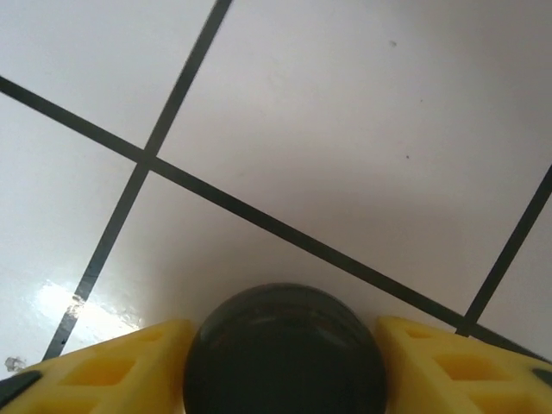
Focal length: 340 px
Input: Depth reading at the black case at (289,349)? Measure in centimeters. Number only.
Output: 7.7
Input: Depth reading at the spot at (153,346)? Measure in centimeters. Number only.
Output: 7.4
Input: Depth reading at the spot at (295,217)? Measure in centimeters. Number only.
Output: 9.3
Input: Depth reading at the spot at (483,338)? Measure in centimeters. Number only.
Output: 9.5
